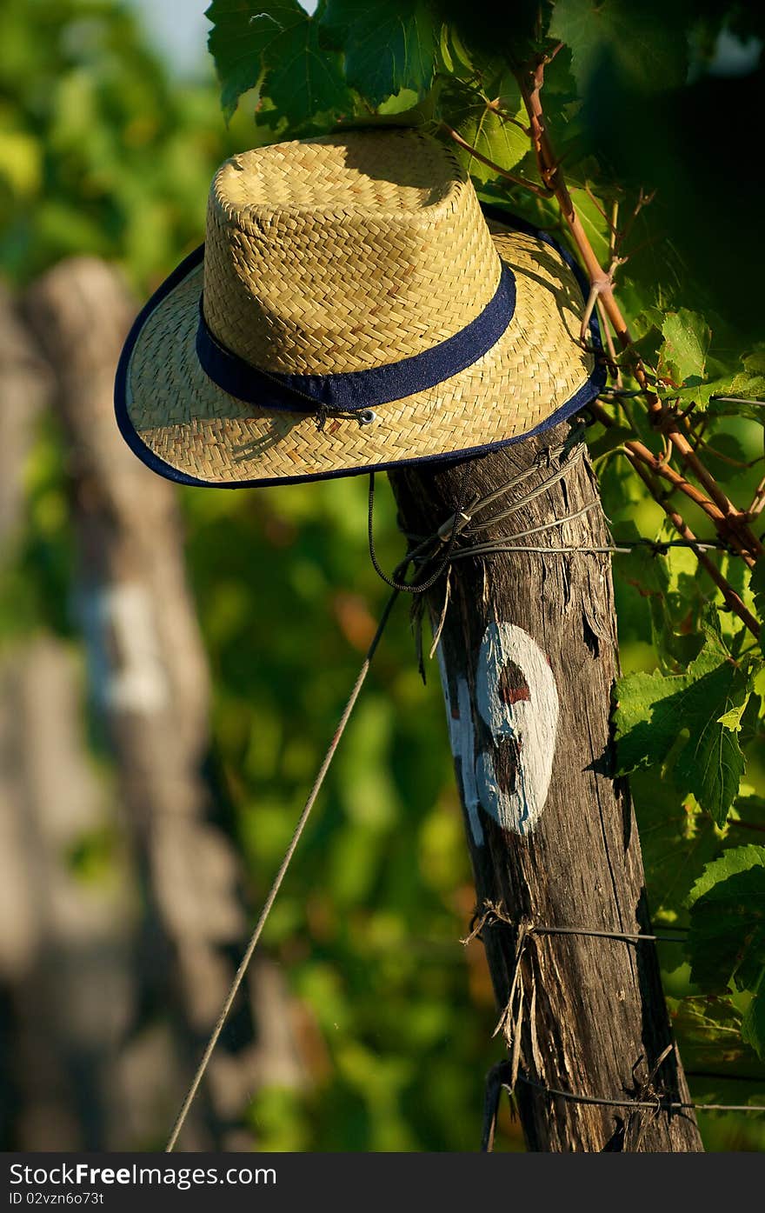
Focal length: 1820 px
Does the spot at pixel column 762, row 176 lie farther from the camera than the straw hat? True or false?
False.
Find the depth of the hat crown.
1.22 meters.
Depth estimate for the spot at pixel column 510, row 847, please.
1.31 meters.
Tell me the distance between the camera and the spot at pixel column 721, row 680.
1.31 meters.
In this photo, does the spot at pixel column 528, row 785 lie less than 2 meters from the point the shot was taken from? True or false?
True.
